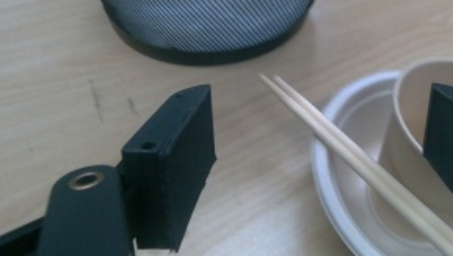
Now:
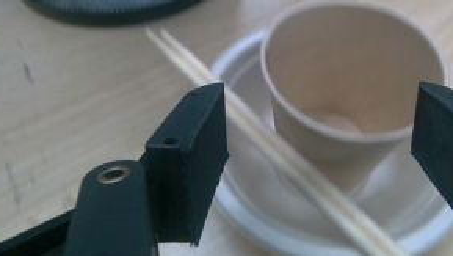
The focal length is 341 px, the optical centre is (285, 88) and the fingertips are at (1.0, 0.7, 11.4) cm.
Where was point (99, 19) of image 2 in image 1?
[192, 58]
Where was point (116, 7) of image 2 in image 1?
[209, 47]
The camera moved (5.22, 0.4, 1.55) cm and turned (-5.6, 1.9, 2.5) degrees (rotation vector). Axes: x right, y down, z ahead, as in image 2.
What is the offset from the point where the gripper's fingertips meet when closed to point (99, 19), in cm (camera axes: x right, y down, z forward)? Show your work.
Match in image 1: (192, 58)
Lens distortion: small
With the camera's turn undone = (192, 58) rotated by (5.6, -1.9, -2.5) degrees = (176, 28)
Shift in x = 176 − 99 = 77 px
Pixels from centre = 176 − 285 = -109 px
Depth = (focal length × move right − pixels from centre × move ahead) / shift = (341 × 5.22 − (-109) × 1.55) / 77 = (1780.02 − (-168.95)) / 77 = 1948.97 / 77 = 25.3 cm
Right of the camera = (x − centre x) × depth / focal length = (99 − 285) × 25.3 / 341 = -13.8 cm
Down from the camera = (y − centre y) × depth / focal length = (19 − 88) × 25.3 / 341 = -5.1 cm
From the fingertips = (right, down, depth) − fingertips = (-13.8, -5.1, 25.3) − (1.0, 0.7, 11.4) = (-14.8, -5.8, 13.9) cm
Would the fingertips close on that exact spot? no
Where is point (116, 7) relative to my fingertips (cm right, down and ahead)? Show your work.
Match in image 1: (209, 47)
Lens distortion: small
With the camera's turn undone = (209, 47) rotated by (5.6, -1.9, -2.5) degrees = (193, 16)
Shift in x = 193 − 116 = 77 px
Pixels from centre = 193 − 285 = -92 px
Depth = (focal length × move right − pixels from centre × move ahead) / shift = (341 × 5.22 − (-92) × 1.55) / 77 = (1780.02 − (-142.6)) / 77 = 1922.62 / 77 = 25.0 cm
Right of the camera = (x − centre x) × depth / focal length = (116 − 285) × 25.0 / 341 = -12.4 cm
Down from the camera = (y − centre y) × depth / focal length = (7 − 88) × 25.0 / 341 = -5.9 cm
From the fingertips = (right, down, depth) − fingertips = (-12.4, -5.9, 25.0) − (1.0, 0.7, 11.4) = (-13.4, -6.6, 13.6) cm
Would the fingertips close on that exact spot? no
